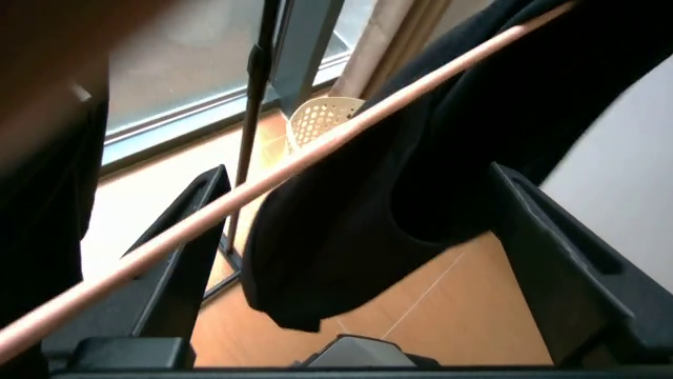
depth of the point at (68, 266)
Its depth is about 34.8 centimeters.

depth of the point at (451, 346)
Its depth is about 118.8 centimeters.

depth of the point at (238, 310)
Its depth is about 105.2 centimeters.

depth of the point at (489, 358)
Its depth is about 120.7 centimeters.

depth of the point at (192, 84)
Its depth is about 121.0 centimeters.

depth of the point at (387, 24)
Its depth is about 111.1 centimeters.

